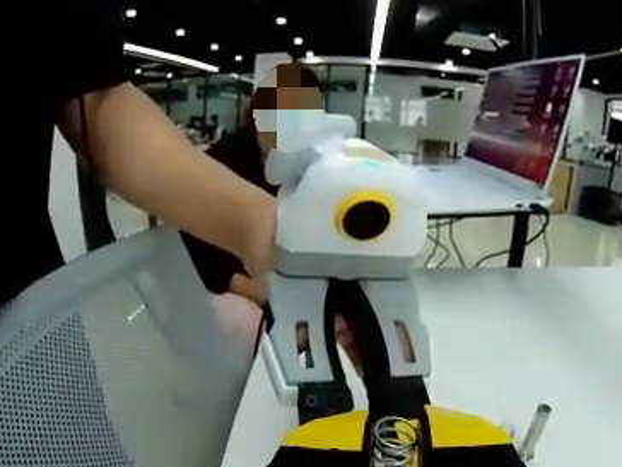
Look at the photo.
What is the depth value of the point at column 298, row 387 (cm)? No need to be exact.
15

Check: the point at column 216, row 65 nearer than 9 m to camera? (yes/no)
Yes

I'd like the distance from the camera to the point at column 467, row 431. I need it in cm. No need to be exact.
8

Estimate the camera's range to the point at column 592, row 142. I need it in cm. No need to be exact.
393

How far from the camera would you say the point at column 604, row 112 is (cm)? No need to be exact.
431

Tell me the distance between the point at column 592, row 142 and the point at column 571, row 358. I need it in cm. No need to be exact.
534

